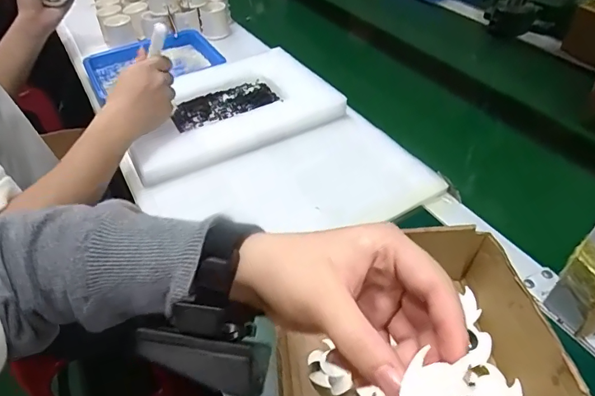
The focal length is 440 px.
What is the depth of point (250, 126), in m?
0.634
